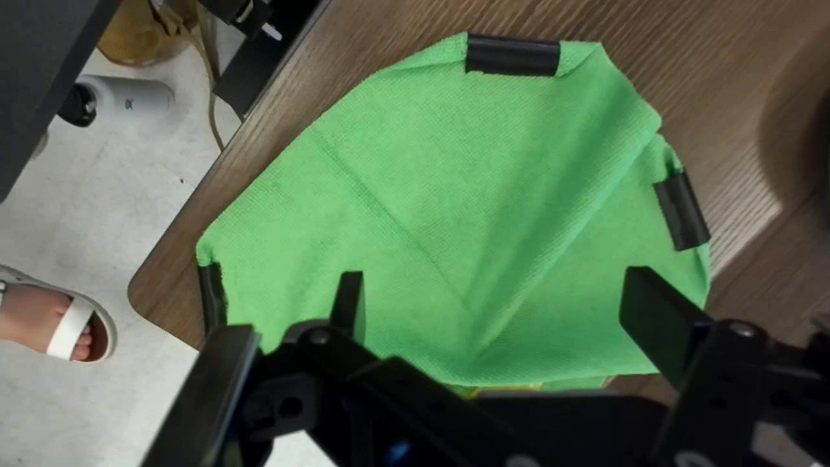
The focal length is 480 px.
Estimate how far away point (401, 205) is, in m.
0.262
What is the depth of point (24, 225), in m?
0.893
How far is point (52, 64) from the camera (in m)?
0.239
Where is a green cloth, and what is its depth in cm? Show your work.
Position in the image: (459, 187)
Endpoints: (241, 194), (665, 224)
Size in pixels = sqrt((665 - 241)^2 + (224 - 194)^2) = 425 px
True size ≈ 24.6 cm
Distance = focal length * true size / size in pixels = 480 * 24.6 / 425 = 27.8 cm
